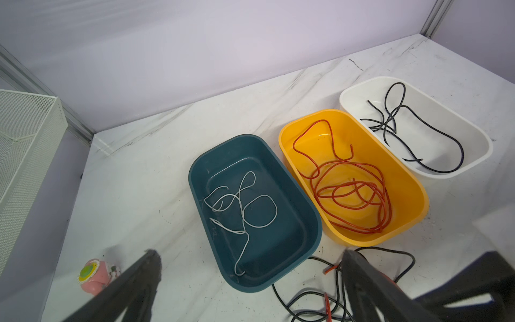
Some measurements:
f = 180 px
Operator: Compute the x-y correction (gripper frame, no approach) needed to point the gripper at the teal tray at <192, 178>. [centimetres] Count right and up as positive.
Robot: (-11.0, -9.6)
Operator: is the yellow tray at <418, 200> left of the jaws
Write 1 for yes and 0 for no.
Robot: 0
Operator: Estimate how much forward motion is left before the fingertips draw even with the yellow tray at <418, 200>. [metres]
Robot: 0.157
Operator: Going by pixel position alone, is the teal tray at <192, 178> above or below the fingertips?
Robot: above
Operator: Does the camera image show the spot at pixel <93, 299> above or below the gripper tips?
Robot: below
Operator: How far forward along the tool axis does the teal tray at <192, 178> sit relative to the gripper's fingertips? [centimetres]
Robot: 22.8
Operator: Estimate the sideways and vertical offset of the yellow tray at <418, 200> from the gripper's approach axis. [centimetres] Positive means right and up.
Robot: (25.7, -9.1)
